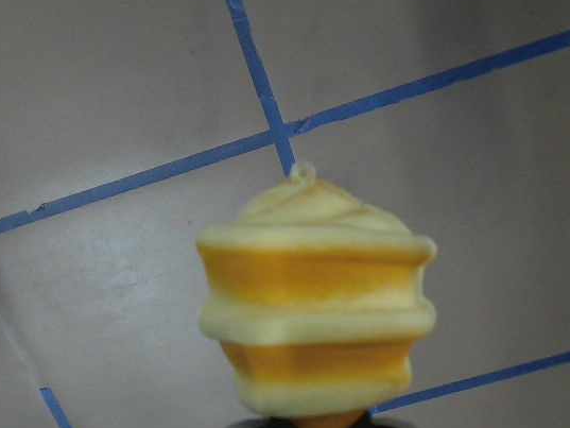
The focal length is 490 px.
nearer of the spot at (484, 417) and the spot at (281, 105) ... spot at (281, 105)
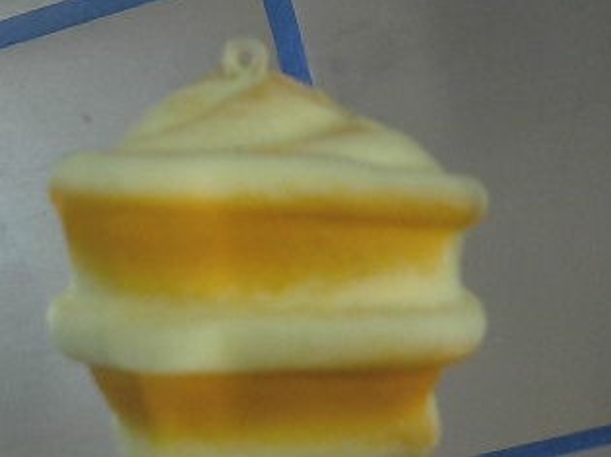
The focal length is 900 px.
nearer of the spot at (123, 12) and the spot at (148, 256) ... spot at (148, 256)
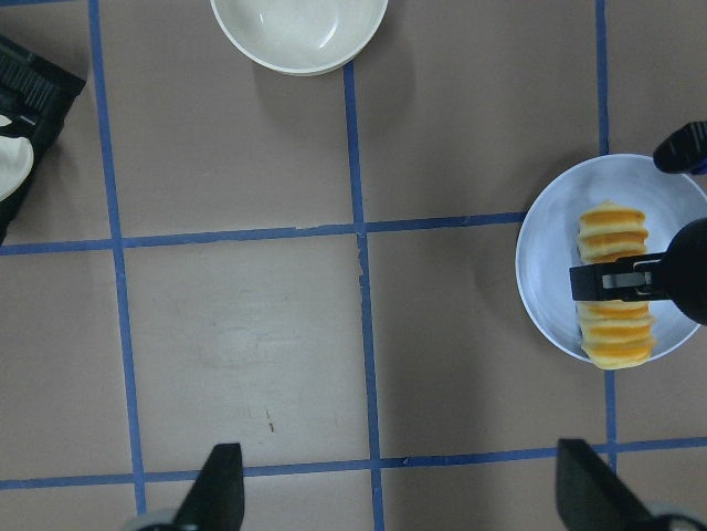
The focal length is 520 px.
nearer of the spot at (3, 433) and the spot at (634, 229) ... spot at (634, 229)
